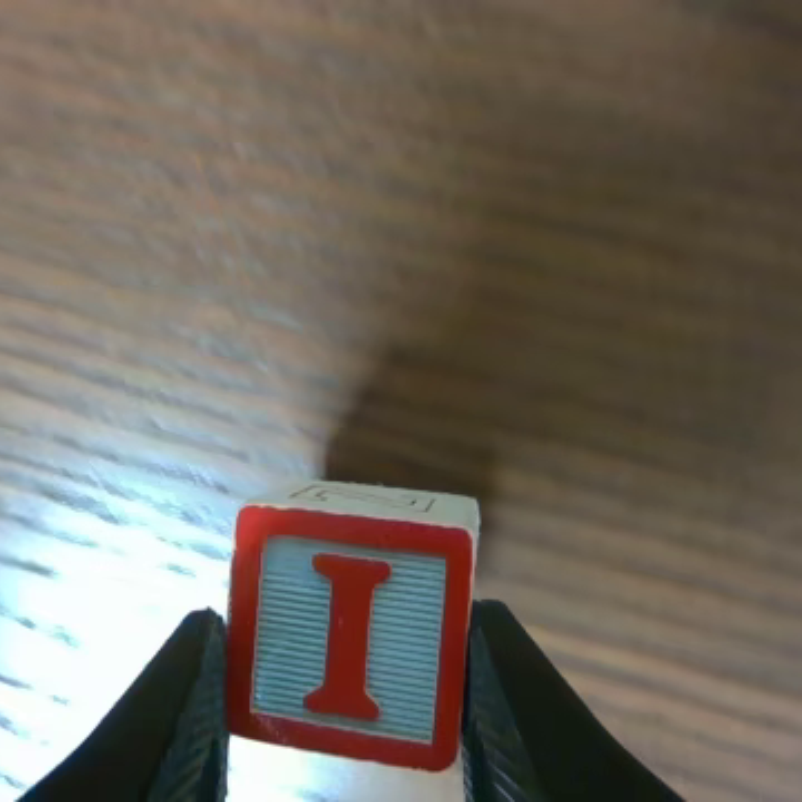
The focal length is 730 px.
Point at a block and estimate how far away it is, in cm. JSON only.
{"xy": [350, 569], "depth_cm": 8.3}
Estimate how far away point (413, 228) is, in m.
0.120
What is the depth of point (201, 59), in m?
0.119
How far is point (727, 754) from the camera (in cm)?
12.9
